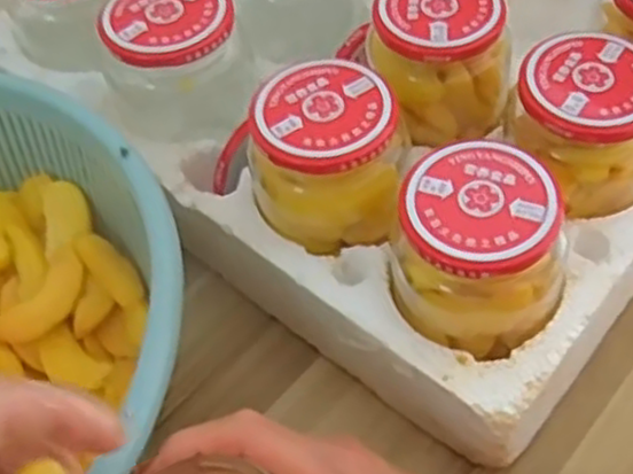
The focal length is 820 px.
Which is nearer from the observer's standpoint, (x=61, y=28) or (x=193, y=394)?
(x=193, y=394)

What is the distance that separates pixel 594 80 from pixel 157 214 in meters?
0.218

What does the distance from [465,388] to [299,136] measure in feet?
0.455

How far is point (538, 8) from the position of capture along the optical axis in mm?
555

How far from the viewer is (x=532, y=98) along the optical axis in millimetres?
383

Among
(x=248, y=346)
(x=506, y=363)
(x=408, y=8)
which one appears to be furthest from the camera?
(x=248, y=346)

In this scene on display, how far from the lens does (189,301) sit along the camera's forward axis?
0.494 m

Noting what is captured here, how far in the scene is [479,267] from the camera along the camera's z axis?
33.7 centimetres

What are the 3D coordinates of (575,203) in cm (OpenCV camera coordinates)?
(13.3, -1.7, 41.0)

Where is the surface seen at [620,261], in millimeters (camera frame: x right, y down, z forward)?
(151, 12, 394)

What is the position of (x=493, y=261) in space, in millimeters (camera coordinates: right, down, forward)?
(74, 10, 337)

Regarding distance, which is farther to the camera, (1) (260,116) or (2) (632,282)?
(2) (632,282)

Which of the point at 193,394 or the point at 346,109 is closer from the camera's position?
the point at 346,109

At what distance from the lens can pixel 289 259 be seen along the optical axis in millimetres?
415

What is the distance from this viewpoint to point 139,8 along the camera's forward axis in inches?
17.70

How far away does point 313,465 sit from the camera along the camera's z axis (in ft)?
1.086

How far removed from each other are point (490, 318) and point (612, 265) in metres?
0.076

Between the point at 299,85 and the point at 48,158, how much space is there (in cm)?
15.0

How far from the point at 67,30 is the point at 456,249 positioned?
0.988ft

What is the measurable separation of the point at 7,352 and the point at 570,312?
29.2 centimetres

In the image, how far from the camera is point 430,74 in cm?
44.2

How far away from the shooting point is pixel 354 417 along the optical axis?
17.20 inches

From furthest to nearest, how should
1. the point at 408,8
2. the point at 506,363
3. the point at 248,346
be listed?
the point at 248,346 > the point at 408,8 > the point at 506,363
